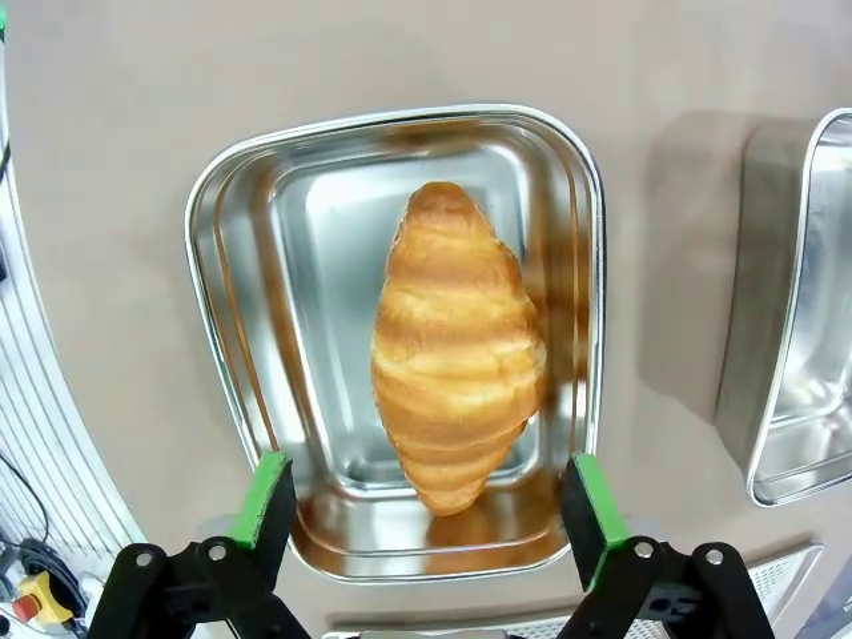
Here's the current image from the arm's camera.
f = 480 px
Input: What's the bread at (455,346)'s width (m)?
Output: 0.066 m
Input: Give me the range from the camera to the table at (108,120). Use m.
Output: 0.173 m
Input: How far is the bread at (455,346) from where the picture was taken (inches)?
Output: 6.5 in
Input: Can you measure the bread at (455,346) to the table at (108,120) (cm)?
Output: 18.7 cm
